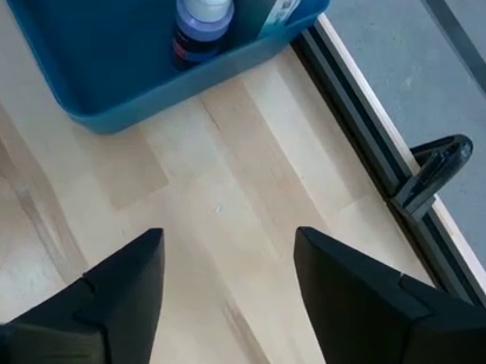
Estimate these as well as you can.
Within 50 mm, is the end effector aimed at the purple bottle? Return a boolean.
false
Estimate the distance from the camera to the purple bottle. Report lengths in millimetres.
about 202 mm
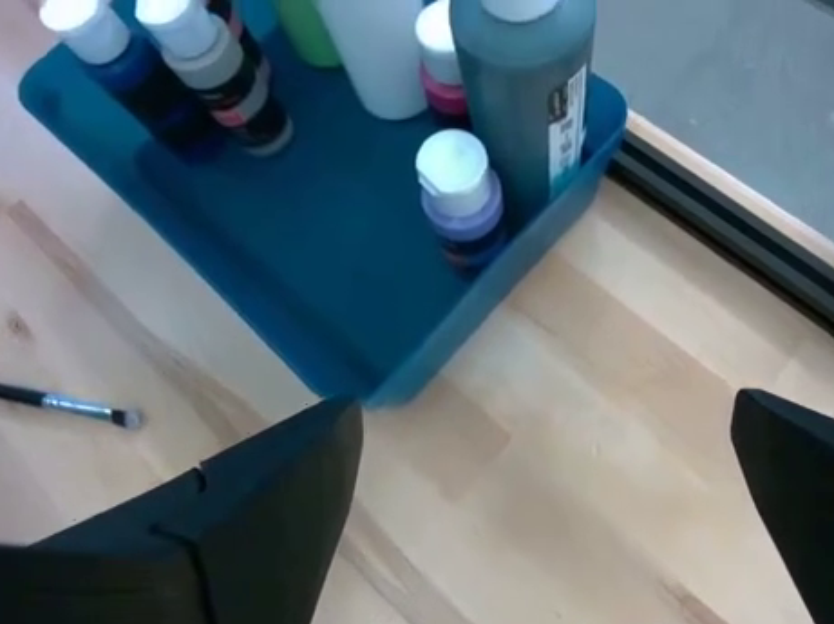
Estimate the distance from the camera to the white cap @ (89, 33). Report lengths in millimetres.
about 259 mm
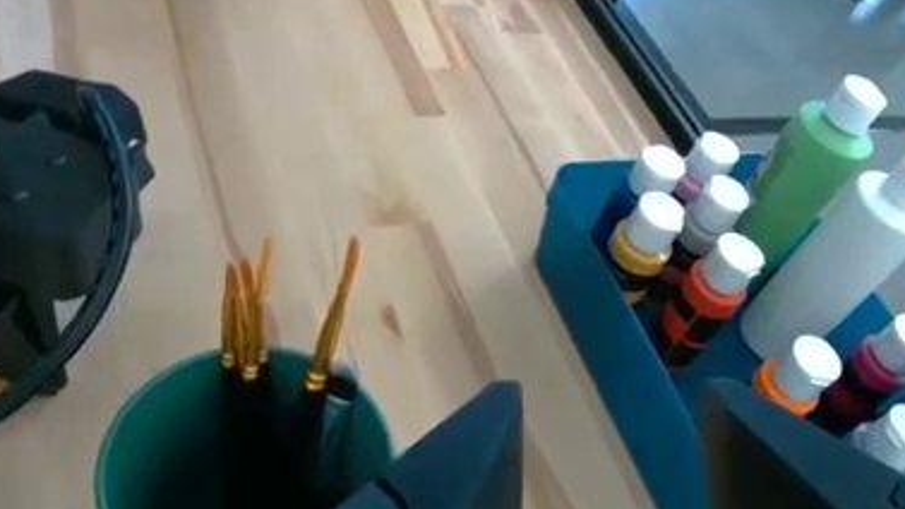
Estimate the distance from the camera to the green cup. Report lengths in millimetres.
about 257 mm
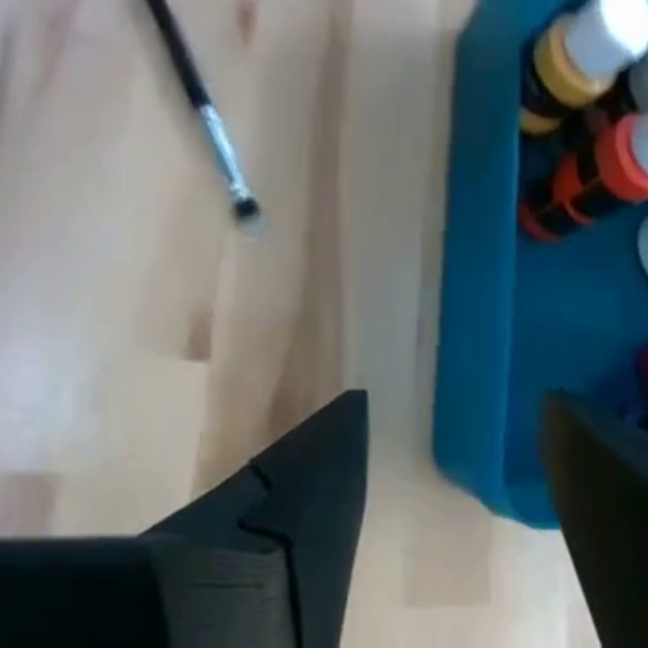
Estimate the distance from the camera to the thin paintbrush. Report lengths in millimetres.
about 238 mm
